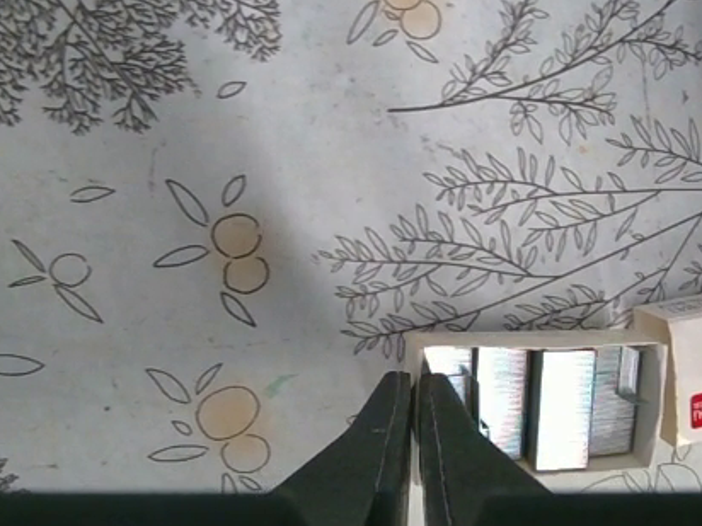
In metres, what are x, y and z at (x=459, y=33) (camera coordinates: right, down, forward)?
(0.023, -0.048, 0.154)

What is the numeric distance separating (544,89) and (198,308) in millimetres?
88

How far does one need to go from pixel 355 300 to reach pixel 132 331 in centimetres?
4.5

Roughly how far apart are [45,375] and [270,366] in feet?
0.14

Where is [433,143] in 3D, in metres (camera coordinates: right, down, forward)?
(0.018, -0.025, 0.156)

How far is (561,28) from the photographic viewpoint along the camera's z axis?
0.16 metres

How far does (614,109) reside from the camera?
0.538ft

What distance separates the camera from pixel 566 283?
0.17 metres

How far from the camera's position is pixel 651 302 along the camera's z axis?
17.2 cm

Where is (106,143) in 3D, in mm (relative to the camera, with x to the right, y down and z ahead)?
(-45, -22, 144)

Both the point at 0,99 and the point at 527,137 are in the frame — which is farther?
the point at 527,137

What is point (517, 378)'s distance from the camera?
15.7 centimetres

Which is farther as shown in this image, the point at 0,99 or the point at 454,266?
the point at 454,266

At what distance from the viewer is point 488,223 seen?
0.529ft

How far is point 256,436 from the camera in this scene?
6.16 inches

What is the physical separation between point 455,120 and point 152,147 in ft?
0.20

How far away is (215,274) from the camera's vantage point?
0.494 feet

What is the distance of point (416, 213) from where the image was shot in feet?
0.52

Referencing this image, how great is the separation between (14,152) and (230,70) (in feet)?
0.14

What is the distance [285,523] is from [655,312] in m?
0.15
